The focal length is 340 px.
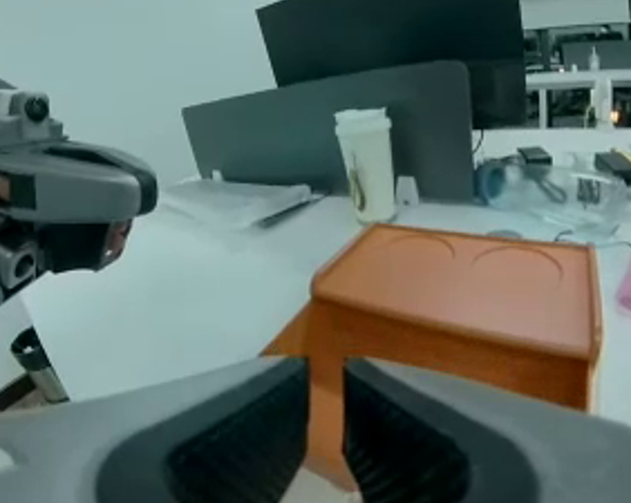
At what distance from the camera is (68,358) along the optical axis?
15.78 inches

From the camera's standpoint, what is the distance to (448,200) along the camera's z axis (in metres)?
0.58

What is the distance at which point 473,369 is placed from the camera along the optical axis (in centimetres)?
27.5

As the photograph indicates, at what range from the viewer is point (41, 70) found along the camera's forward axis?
3.680 ft

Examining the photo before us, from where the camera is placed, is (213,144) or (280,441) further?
(213,144)

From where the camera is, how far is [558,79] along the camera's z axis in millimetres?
2168

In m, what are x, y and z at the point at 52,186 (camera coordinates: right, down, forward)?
(-0.139, -0.029, 0.151)

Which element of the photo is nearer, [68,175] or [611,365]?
[68,175]

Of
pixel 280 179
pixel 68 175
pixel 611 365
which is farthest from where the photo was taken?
pixel 280 179

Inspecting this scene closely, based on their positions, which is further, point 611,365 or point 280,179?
point 280,179

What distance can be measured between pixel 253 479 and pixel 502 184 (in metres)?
0.60

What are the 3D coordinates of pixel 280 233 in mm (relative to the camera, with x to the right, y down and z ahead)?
(-65, -32, 625)

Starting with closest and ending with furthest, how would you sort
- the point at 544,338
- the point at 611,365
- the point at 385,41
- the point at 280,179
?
the point at 544,338, the point at 611,365, the point at 385,41, the point at 280,179

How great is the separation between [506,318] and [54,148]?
355 millimetres

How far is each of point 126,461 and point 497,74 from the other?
0.75m

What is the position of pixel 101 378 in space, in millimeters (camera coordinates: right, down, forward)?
(-250, 158, 364)

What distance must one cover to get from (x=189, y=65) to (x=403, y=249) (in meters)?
1.88

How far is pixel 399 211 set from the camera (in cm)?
60.6

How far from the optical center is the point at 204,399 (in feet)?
0.24

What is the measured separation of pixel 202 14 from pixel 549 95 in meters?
2.97

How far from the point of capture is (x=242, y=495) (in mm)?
76

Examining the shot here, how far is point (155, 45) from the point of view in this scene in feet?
4.95

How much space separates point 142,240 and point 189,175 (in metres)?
1.21
